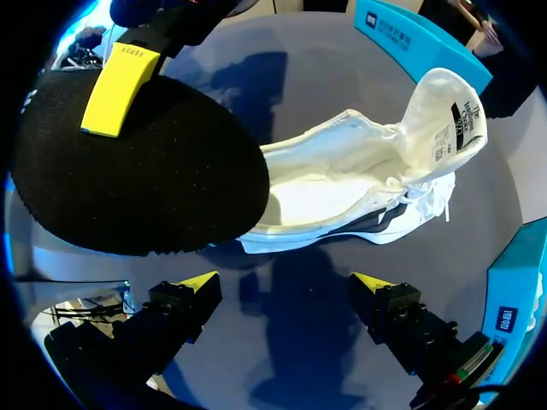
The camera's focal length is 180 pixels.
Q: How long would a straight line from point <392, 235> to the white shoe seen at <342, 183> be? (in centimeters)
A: Best guess: 8.2 centimeters.
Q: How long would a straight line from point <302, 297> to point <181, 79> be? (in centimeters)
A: Best guess: 53.2 centimeters.
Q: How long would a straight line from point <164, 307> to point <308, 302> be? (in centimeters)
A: Best guess: 16.3 centimeters.
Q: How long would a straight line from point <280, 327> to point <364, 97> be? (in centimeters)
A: Best guess: 36.5 centimeters.
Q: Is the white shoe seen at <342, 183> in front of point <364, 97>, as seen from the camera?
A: yep
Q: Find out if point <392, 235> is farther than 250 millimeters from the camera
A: nope
